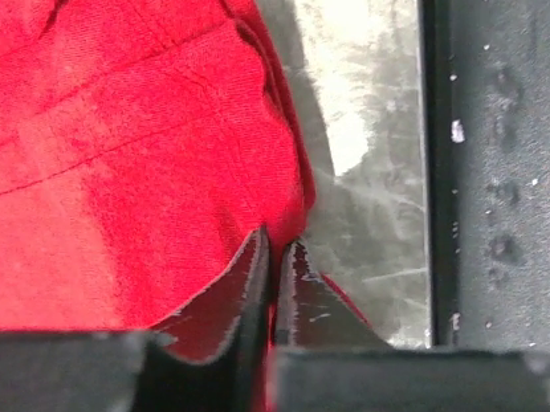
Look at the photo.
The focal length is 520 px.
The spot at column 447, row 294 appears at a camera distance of 0.140 m.
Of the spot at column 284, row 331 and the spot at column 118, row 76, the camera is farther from the spot at column 118, row 76.
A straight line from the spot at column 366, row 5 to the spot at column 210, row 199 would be 0.068 m long.
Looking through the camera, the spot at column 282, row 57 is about 0.140 m away.
